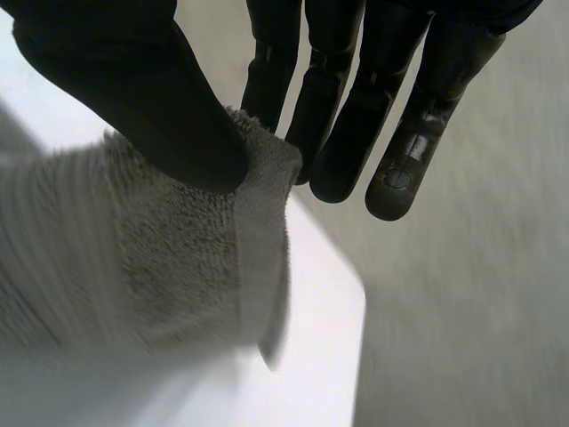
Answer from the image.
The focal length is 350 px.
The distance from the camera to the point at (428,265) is 610 mm.
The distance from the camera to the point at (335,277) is 561 mm.
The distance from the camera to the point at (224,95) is 620 mm.
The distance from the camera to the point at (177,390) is 236 mm.
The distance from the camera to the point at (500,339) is 610 mm.
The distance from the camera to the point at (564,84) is 482 mm.
